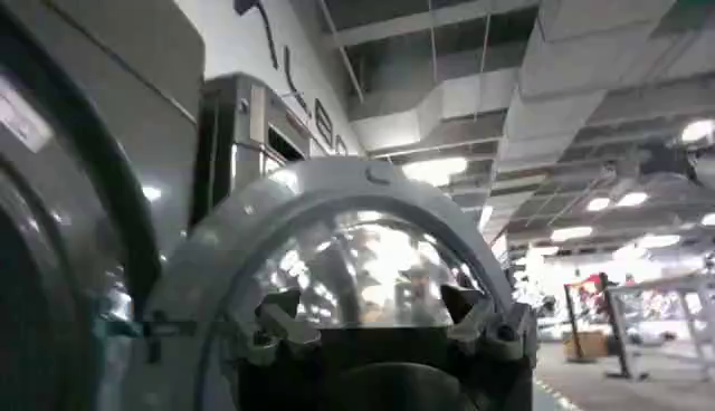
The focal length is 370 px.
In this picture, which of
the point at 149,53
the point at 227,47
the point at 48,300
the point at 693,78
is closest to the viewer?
the point at 48,300

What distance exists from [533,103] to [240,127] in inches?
216.35

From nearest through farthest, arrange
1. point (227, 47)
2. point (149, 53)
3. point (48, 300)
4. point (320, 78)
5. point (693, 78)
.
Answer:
point (48, 300) → point (149, 53) → point (227, 47) → point (320, 78) → point (693, 78)

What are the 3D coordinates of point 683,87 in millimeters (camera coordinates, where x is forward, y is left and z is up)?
(6124, -5423, 2049)

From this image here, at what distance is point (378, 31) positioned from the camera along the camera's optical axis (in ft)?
14.606

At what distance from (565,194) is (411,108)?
5.009 meters

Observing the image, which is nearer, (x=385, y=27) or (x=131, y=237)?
(x=131, y=237)

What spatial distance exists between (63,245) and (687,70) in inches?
312.34

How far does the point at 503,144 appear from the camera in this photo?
6.687 m

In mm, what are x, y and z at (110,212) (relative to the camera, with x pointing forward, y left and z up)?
(362, 246, -2)

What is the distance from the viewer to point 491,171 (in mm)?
7879

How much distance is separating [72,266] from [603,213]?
964.3cm

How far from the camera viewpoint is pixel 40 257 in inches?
11.73

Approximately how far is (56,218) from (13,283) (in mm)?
58

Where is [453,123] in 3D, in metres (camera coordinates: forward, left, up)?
(6.818, -1.747, 1.607)

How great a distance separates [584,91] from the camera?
16.184 ft

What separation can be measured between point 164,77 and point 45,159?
6.91 inches

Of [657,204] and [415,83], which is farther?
[657,204]

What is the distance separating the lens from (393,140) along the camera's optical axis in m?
6.335

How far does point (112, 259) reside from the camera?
0.356m

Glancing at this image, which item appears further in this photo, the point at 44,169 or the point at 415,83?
the point at 415,83

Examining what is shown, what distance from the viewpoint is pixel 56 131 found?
32.0 centimetres

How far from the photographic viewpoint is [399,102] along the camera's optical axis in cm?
556.2
